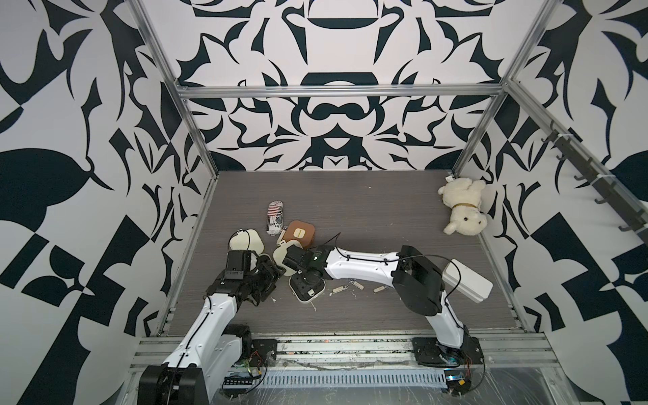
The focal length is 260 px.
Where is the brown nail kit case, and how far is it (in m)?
(303, 231), 0.998 m
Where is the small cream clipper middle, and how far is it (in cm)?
(356, 284), 88.0 cm
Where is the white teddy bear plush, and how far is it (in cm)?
(463, 196), 103.0 cm
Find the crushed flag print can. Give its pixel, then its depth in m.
(275, 218), 1.017 m
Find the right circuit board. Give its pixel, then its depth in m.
(458, 384), 0.717 m
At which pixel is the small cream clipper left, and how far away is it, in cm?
(338, 289), 87.7 cm
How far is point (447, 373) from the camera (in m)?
0.728
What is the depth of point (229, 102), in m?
0.997
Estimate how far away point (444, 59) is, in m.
0.875
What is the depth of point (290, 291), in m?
0.857
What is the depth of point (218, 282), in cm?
62.6
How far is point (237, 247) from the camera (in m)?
0.940
